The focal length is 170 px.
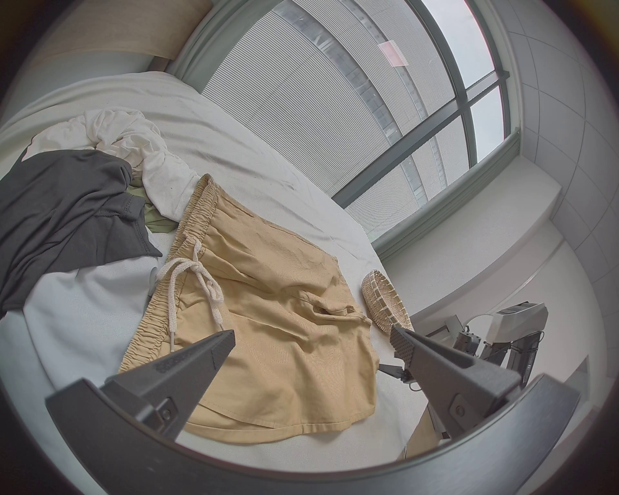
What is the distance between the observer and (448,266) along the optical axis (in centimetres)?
153.8

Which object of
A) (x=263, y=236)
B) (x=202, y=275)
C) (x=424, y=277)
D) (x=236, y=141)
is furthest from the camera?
(x=424, y=277)

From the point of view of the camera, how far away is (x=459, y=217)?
1.580 metres

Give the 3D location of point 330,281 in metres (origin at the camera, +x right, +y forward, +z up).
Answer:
(0.060, 0.449, -0.092)

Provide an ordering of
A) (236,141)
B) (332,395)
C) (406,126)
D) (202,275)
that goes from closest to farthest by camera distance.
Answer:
(202,275) < (332,395) < (236,141) < (406,126)

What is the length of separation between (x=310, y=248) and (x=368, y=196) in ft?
3.870

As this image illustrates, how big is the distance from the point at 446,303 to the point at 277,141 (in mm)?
2626

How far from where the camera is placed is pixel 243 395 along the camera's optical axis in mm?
138

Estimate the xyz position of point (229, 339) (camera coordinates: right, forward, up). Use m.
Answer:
(-0.046, 0.084, -0.053)

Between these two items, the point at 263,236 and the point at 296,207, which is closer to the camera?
the point at 263,236

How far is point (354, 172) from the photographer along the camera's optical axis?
1.360 metres

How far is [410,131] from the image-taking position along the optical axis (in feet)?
3.716

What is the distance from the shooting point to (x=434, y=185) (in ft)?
4.769

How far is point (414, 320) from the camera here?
1880 mm

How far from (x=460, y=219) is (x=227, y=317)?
241.4 centimetres

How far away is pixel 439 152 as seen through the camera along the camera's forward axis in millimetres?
1198

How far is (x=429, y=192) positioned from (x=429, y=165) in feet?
1.099

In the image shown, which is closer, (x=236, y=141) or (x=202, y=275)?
(x=202, y=275)

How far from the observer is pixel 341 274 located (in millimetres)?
540

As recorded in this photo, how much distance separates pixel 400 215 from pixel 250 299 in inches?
73.21

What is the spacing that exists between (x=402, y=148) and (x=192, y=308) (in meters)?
1.622

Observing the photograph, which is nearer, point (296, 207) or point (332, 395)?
point (332, 395)

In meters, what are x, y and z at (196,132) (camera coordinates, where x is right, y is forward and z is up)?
(-0.338, 0.380, 0.347)
